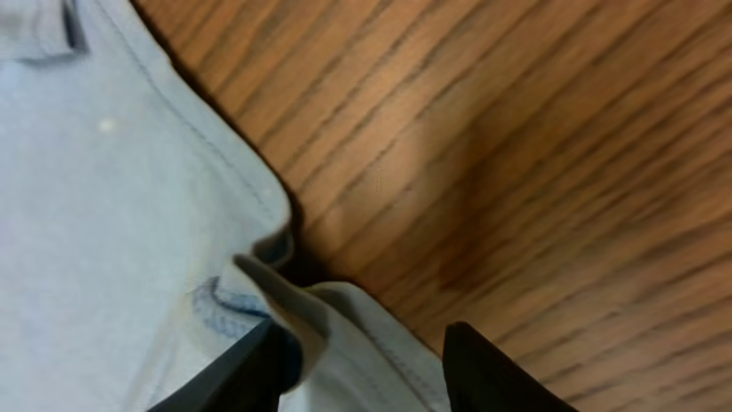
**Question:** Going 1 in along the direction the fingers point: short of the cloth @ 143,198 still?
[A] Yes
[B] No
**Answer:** [A] Yes

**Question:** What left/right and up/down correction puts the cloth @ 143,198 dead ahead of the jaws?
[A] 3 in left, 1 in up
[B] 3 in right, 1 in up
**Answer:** [A] 3 in left, 1 in up

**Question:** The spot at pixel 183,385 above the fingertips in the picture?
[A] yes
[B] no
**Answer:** [B] no

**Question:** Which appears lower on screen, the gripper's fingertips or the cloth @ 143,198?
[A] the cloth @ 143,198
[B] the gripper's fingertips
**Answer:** [B] the gripper's fingertips

